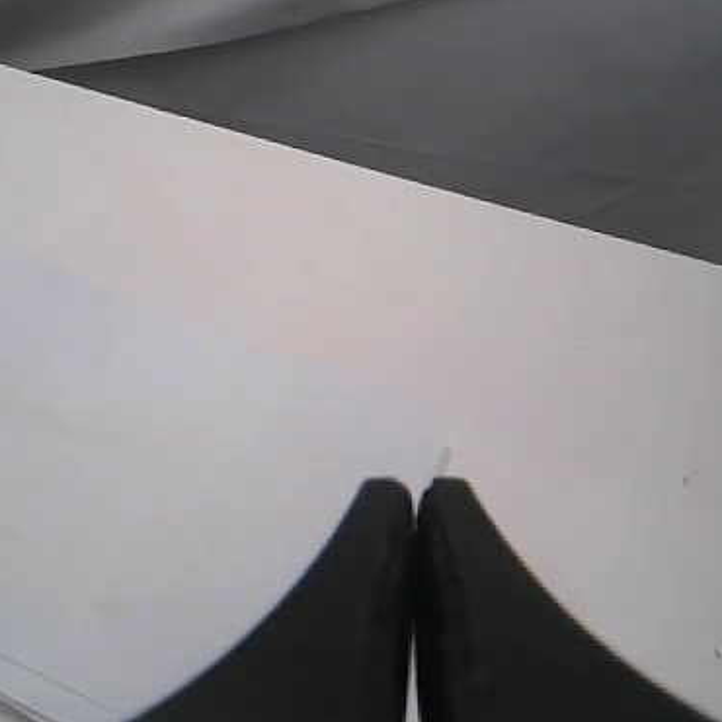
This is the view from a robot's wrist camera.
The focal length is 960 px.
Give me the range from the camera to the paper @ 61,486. 46.1 cm
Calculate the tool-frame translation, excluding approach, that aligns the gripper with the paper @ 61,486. 16.0 cm to the left, 15.7 cm down
